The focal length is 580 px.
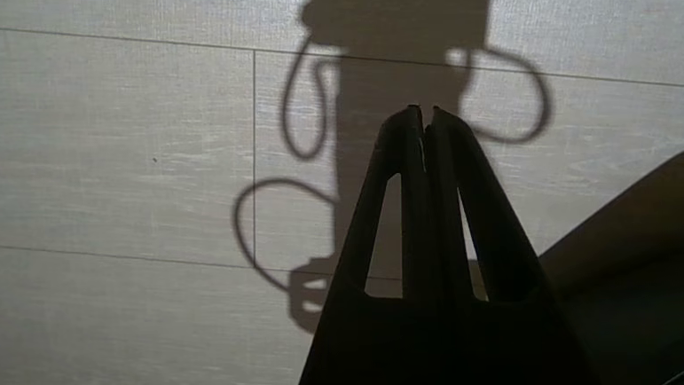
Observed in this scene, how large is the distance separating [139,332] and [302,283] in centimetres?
16.9

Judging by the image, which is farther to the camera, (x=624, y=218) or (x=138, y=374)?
(x=138, y=374)

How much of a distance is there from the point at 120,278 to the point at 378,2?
337 millimetres

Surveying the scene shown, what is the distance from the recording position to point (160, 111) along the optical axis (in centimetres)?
45.7

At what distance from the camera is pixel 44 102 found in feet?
1.514

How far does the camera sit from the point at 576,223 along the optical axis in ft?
1.569

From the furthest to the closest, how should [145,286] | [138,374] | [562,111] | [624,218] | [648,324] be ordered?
1. [138,374]
2. [145,286]
3. [624,218]
4. [562,111]
5. [648,324]

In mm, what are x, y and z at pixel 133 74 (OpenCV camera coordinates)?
(-160, -91, 445)

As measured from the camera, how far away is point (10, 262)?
538 millimetres

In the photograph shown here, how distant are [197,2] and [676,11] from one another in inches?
13.71

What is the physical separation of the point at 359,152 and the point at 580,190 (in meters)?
0.184

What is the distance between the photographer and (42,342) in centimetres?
58.1

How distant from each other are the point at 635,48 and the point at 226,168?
330 millimetres

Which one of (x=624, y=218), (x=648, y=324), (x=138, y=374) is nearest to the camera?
(x=648, y=324)

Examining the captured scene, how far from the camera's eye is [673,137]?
0.438 m

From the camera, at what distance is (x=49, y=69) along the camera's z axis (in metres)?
0.448

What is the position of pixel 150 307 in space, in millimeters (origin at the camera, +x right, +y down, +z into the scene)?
(-176, 105, 549)

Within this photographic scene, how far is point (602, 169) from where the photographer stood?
17.92 inches

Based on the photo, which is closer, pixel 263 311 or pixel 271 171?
pixel 271 171

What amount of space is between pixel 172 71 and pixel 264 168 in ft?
0.341

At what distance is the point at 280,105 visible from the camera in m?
0.447

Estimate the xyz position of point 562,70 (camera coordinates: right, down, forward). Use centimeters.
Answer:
(16.6, -9.2, 42.1)

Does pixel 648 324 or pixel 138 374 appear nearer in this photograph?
pixel 648 324
